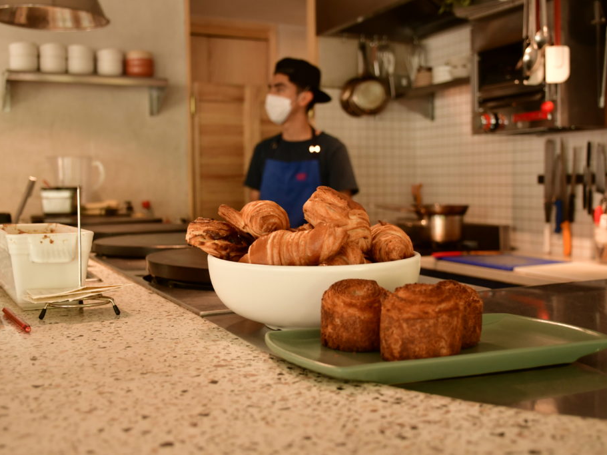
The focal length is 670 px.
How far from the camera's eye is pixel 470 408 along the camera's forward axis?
22.7 inches

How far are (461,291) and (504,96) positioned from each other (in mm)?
2637

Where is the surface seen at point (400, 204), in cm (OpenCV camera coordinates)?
(64, -15, 438)

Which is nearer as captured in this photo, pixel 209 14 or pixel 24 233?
pixel 24 233

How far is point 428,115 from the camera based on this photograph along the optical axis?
14.1 ft

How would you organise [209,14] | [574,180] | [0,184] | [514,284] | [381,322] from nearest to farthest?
[381,322]
[514,284]
[574,180]
[0,184]
[209,14]

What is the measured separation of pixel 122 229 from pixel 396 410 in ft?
6.17

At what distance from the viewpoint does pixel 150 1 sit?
14.2ft

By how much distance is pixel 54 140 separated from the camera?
412 cm

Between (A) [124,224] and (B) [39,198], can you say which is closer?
(A) [124,224]

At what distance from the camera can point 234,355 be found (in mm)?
763

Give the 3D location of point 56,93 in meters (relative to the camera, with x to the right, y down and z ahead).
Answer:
(-1.50, -0.81, 4.11)

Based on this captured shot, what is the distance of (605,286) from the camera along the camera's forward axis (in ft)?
4.08

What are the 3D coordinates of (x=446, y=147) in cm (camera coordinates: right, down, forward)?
(89, -50, 416)

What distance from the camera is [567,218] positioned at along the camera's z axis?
3.22 m

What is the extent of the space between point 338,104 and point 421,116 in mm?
579

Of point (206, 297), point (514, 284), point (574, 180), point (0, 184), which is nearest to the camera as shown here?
point (206, 297)

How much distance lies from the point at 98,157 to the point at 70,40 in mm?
716

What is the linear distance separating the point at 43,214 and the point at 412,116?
2.32 metres

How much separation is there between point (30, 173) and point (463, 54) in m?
2.66

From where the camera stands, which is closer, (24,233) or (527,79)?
(24,233)

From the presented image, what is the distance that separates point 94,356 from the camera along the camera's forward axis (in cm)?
77

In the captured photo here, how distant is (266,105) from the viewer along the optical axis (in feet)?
10.9
